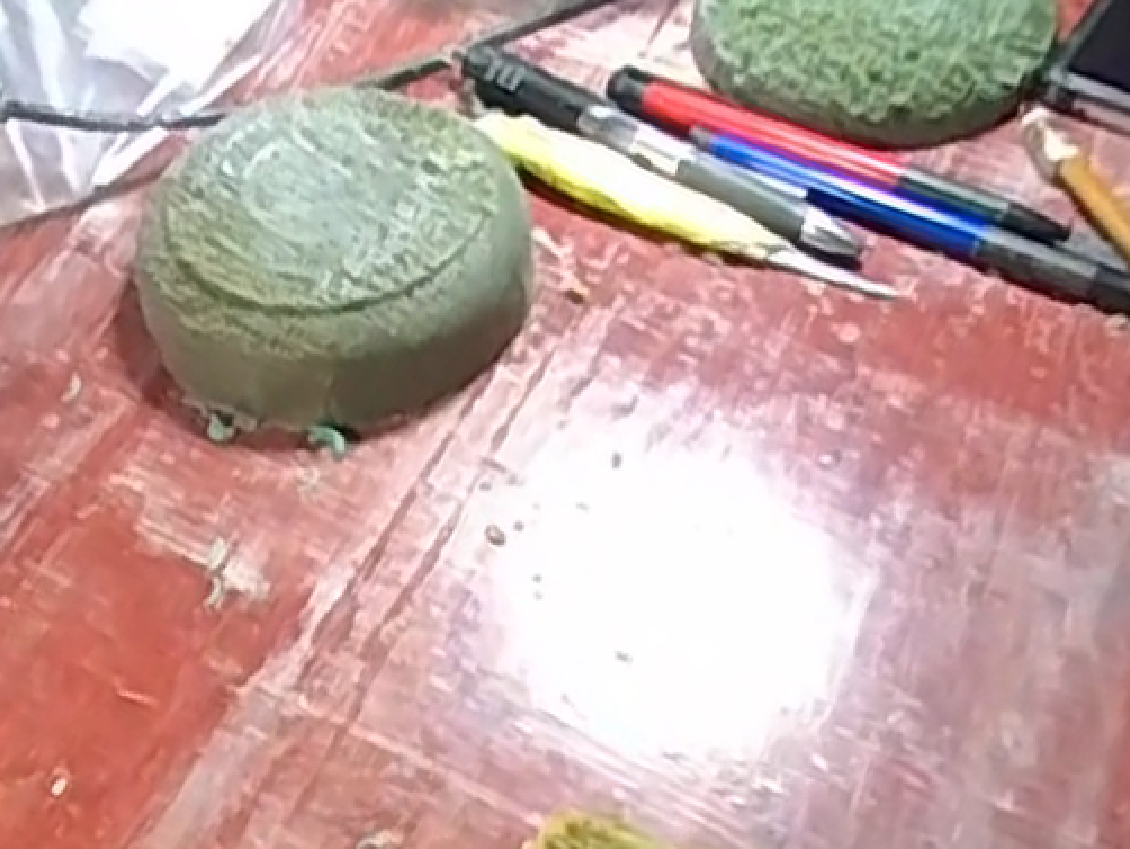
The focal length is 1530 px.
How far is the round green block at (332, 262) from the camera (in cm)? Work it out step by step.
Endpoints: (133, 262), (533, 262)
True size: about 11.1 cm
Apparent size = 533 - 133 = 400 px
Distance from the camera = focal length * true size / apparent size = 1530 * 11.1 / 400 = 42.5 cm
